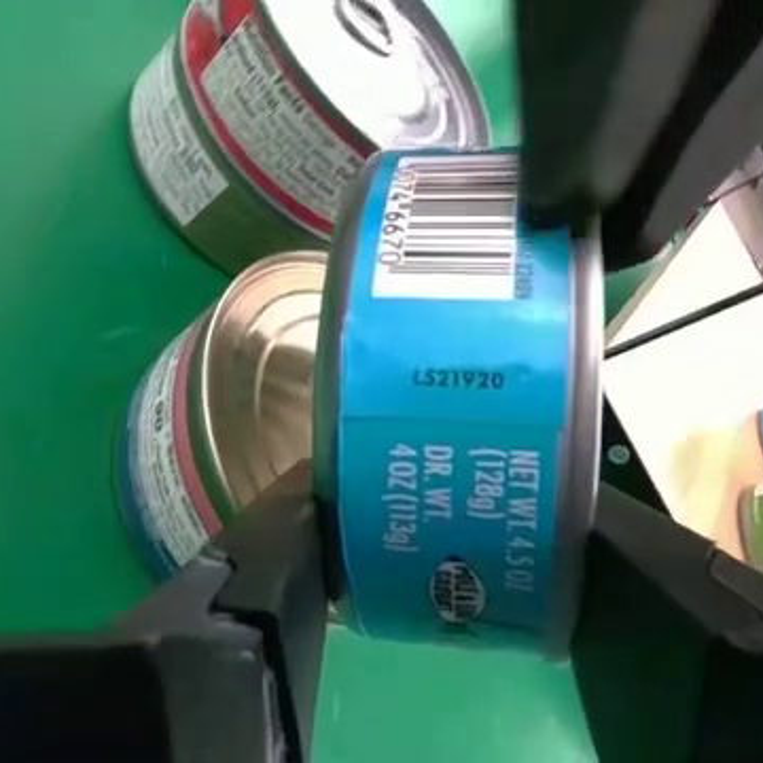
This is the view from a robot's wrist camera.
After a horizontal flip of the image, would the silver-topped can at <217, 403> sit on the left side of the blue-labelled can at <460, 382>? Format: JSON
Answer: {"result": "no"}
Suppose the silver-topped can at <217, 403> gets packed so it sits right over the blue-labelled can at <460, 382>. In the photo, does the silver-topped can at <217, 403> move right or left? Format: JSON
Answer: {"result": "right"}
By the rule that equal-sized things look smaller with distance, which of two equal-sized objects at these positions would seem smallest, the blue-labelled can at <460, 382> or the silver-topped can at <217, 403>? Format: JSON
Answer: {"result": "the silver-topped can"}
